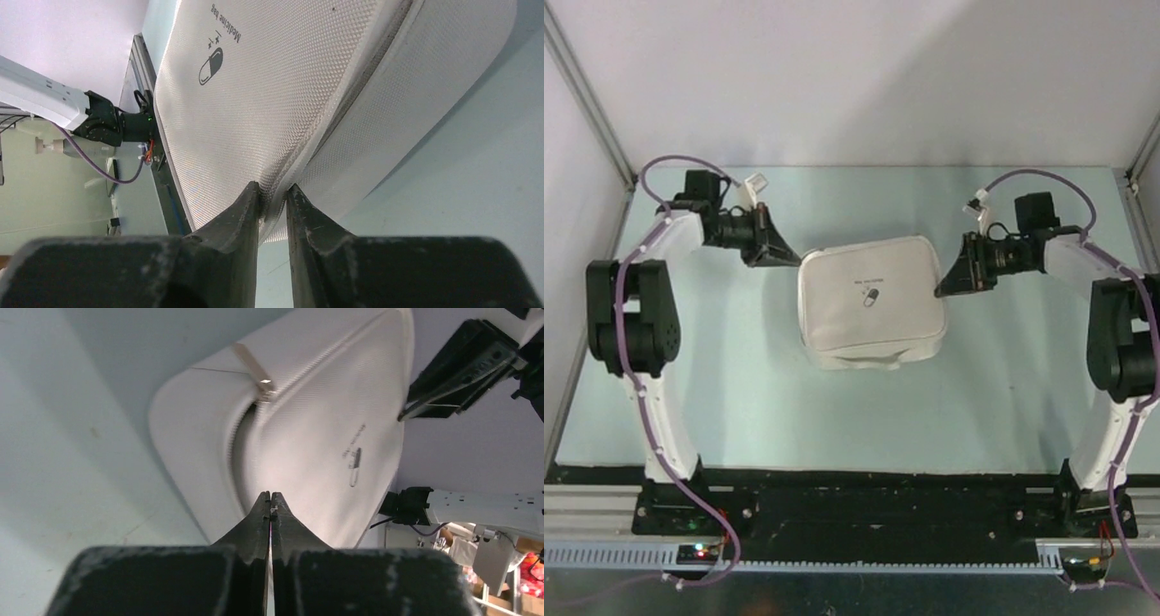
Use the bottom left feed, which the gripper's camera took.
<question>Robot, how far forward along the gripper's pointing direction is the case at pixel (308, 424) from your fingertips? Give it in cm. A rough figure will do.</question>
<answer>6 cm</answer>
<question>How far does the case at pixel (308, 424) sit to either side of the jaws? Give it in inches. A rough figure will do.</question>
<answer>right by 1 in</answer>
